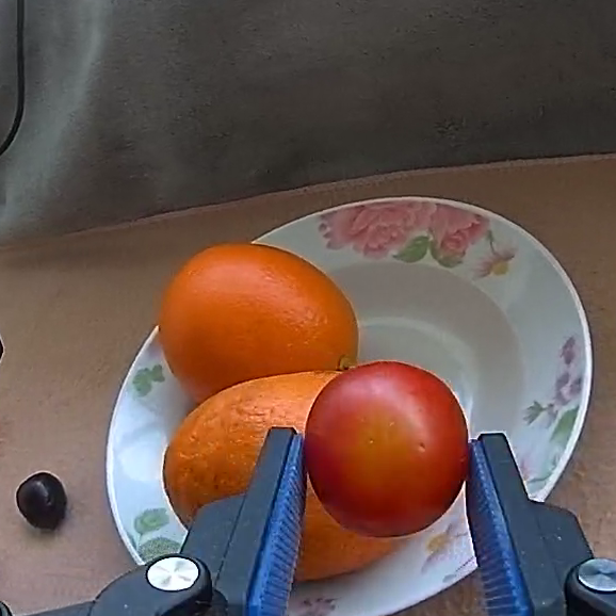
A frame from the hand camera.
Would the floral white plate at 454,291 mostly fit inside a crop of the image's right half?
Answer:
yes
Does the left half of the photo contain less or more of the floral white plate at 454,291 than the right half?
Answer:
less
